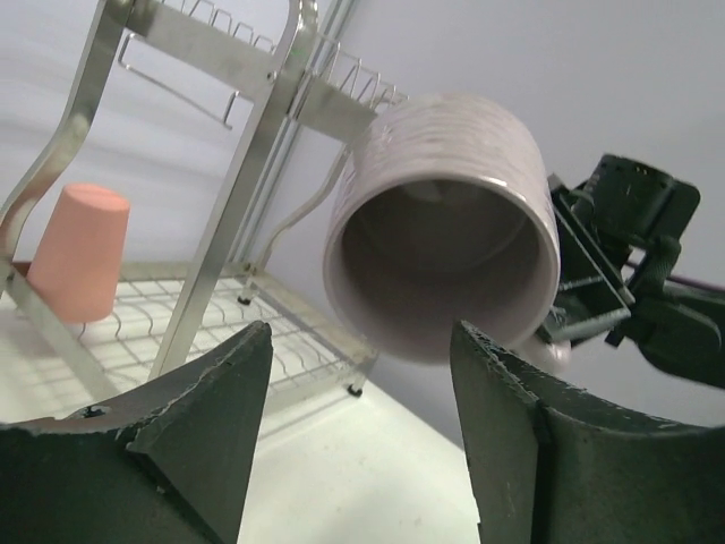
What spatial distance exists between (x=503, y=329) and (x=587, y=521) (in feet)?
0.387

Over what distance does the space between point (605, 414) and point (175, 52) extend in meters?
0.367

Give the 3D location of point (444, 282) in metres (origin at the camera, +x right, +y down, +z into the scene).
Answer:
(0.039, 0.003, 0.213)

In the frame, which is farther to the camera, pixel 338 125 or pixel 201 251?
pixel 338 125

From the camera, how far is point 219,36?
0.296m

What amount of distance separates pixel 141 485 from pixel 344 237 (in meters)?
0.132

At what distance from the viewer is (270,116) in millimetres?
271

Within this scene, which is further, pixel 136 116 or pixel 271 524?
pixel 136 116

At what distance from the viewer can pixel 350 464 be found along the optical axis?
0.536 metres

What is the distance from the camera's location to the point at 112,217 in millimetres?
441

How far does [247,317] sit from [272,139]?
1.667 feet

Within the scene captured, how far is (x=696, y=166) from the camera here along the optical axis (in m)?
0.559

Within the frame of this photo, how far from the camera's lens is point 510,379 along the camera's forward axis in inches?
3.68

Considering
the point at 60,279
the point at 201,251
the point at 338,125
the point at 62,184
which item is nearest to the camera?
the point at 201,251

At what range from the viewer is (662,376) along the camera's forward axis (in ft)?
1.936

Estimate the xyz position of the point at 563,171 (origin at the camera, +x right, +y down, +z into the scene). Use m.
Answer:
(0.286, -0.150, 0.630)

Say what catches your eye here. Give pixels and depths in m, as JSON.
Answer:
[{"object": "salmon cup", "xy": [77, 255], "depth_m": 0.434}]

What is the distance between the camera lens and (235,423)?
0.107 meters
